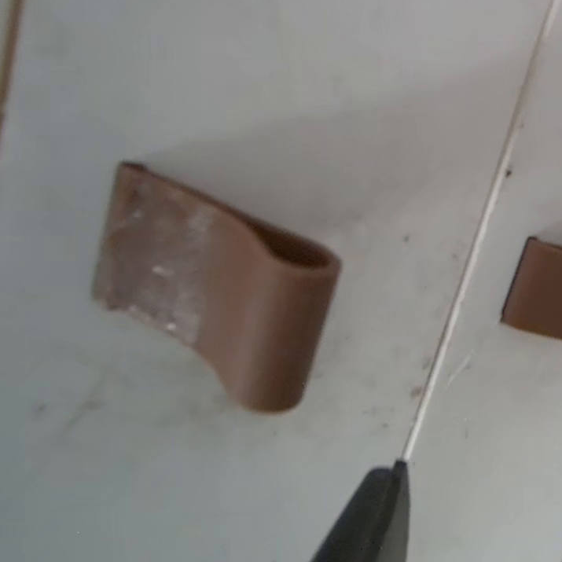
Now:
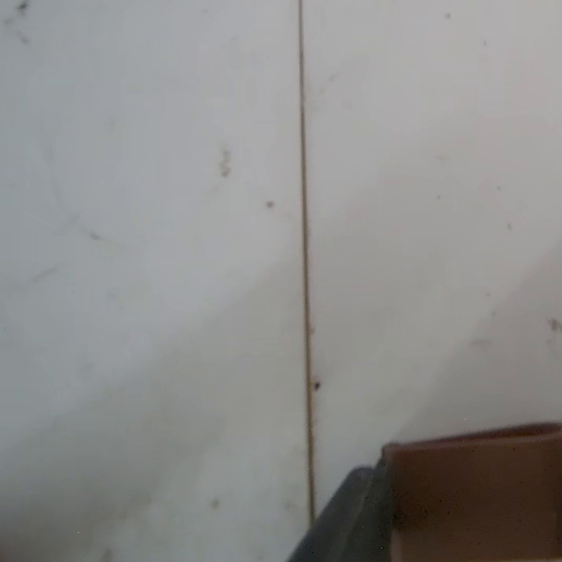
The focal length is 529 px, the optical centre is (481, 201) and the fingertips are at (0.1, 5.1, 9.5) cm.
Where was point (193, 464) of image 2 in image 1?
[400, 201]
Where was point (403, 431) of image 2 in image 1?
[544, 231]
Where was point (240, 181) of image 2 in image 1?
out of view
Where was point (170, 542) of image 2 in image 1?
[366, 256]
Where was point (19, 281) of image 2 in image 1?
out of view
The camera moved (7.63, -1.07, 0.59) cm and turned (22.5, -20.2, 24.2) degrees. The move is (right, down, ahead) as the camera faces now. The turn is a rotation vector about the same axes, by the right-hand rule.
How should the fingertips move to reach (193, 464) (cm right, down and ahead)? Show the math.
Same point in image 1: (400, 201)
Lens distortion: small
Without the rotation = (400, 201) rotated by (-22.5, 20.2, -24.2) degrees = (642, 413)
Parallax in x = 642 - 193 = 449 px
Pixels from centre = 642 - 481 = 161 px
Depth = (focal length * move right - pixels from centre * move ahead) / parallax = (529 * 7.63 - 161 * 0.59) / 449 = (4036.27 - 94.99) / 449 = 3941.28 / 449 = 8.8 cm
Right of the camera: about -4.8 cm
Down from the camera: about 4.1 cm
Offset = (right, down, depth) - fingertips = (-4.8, 4.1, 8.8) - (0.1, 5.1, 9.5) = (-4.9, -1.0, -0.7) cm
Between the fingers? maybe
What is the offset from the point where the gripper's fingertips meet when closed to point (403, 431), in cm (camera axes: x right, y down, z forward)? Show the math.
Same point in image 1: (544, 231)
Lens distortion: small
Without the rotation = (544, 231) rotated by (-22.5, 20.2, -24.2) degrees = (824, 387)
Parallax in x = 824 - 403 = 421 px
Pixels from centre = 824 - 481 = 343 px
Depth = (focal length * move right - pixels from centre * move ahead) / parallax = (529 * 7.63 - 343 * 0.59) / 421 = (4036.27 - 202.37) / 421 = 3833.9 / 421 = 9.1 cm
Right of the camera: about -1.3 cm
Down from the camera: about 3.7 cm
Offset = (right, down, depth) - fingertips = (-1.3, 3.7, 9.1) - (0.1, 5.1, 9.5) = (-1.4, -1.4, -0.4) cm
Between the fingers? maybe
